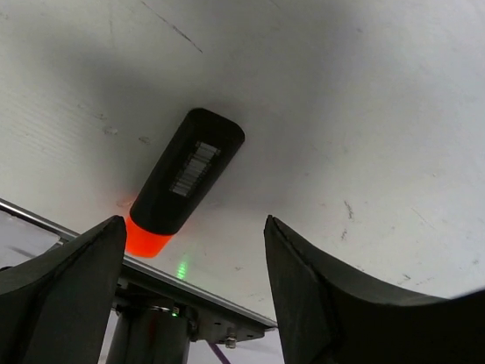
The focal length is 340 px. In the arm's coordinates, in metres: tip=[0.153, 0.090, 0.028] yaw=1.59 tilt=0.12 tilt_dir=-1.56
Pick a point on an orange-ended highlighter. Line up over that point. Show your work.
Orange-ended highlighter: pixel (181, 183)
Where the gripper would land: (197, 207)
Offset right in the image ~ -0.006 m
Offset up in the image ~ 0.016 m
Image right, in the arm's axes = (cos(yaw), sin(yaw)) = (cos(1.59), sin(1.59)) = (-0.019, 1.000)
Image up, in the arm's axes = (-sin(yaw), cos(yaw)) = (-1.000, -0.019)
Move = offset right * image right + offset up * image up = -0.006 * (-0.019, 1.000) + 0.016 * (-1.000, -0.019) = (-0.016, -0.006) m
Target = tip + move = (0.153, 0.090) + (-0.016, -0.006) = (0.137, 0.084) m
Length of the move = sqrt((-0.016)**2 + (-0.006)**2) = 0.017 m
Lined up before the move (within 0.02 m)? 0.017 < 0.02, so yes
